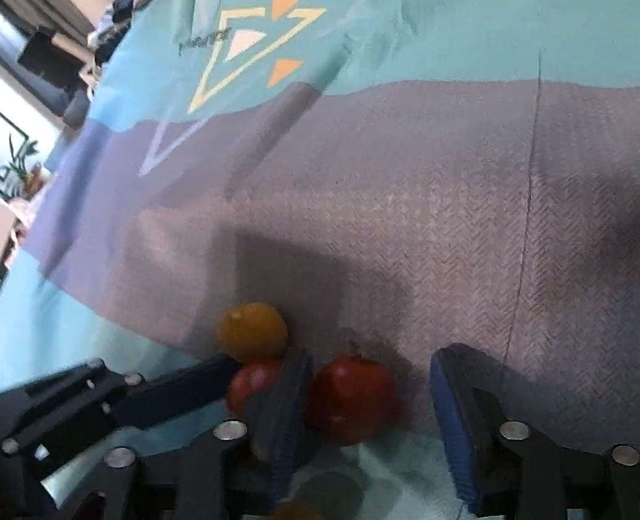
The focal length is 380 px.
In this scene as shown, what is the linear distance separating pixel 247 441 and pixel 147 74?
1.363ft

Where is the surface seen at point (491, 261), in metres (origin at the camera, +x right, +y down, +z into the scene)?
(0.051, 0.000, 0.106)

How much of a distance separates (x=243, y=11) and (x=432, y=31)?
0.717 ft

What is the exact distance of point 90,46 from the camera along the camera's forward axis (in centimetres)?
47.9

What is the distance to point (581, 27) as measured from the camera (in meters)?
0.145

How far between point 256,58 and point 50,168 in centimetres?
217.9

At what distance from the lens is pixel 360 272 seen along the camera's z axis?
0.427ft

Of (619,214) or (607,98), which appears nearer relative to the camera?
(619,214)

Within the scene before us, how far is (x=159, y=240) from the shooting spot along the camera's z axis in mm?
186

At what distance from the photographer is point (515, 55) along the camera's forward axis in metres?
0.156

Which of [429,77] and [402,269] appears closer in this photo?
[402,269]

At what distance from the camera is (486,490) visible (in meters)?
0.061

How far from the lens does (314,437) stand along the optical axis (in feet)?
0.391

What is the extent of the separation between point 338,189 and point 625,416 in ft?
0.395

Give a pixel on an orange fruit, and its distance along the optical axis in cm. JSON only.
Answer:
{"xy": [252, 331], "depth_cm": 14.1}

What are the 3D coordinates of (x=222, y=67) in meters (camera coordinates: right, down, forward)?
(-0.089, -0.166, 0.297)

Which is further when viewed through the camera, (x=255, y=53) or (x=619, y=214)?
(x=255, y=53)

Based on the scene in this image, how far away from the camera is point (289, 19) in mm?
280
